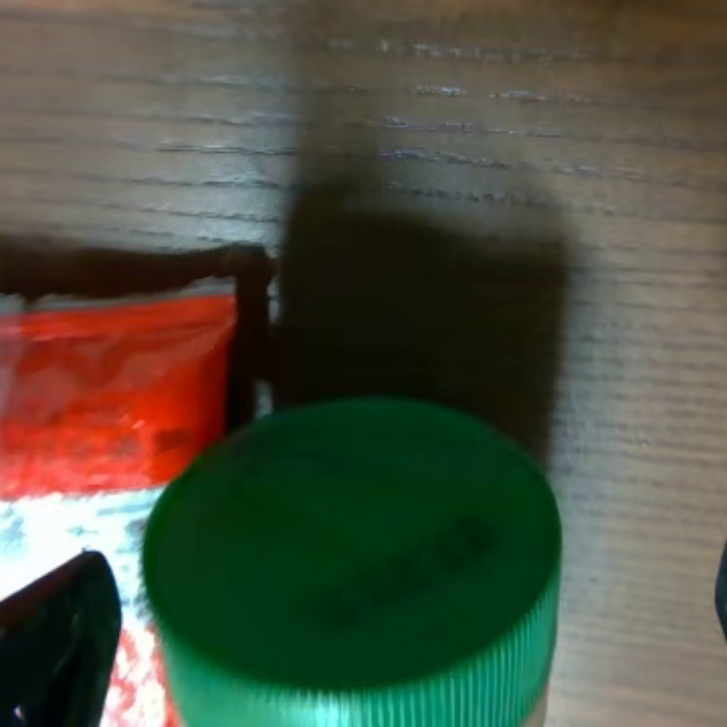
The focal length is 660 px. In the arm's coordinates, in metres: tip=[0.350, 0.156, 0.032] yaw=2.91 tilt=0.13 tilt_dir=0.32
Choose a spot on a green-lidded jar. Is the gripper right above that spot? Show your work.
Green-lidded jar: at (352, 544)
Spot straight below the gripper: (400, 601)
Gap right in the picture ≈ -0.008 m
Gap up in the picture ≈ 0.008 m
Picture right, in the arm's axes = (cos(yaw), sin(yaw)) = (cos(2.91), sin(2.91)) = (-0.973, 0.230)
Picture up, in the arm's axes = (-sin(yaw), cos(yaw)) = (-0.230, -0.973)
Move = gap right × picture right + gap up × picture up = -0.008 × (-0.973, 0.230) + 0.008 × (-0.230, -0.973) = (0.006, -0.010) m
New position = tip + move = (0.350, 0.156) + (0.006, -0.010) = (0.356, 0.146) m
Length of the move = √(0.006² + (-0.010)²) = 0.012 m
Lined up (within 0.02 m)? 0.012 < 0.02, so yes
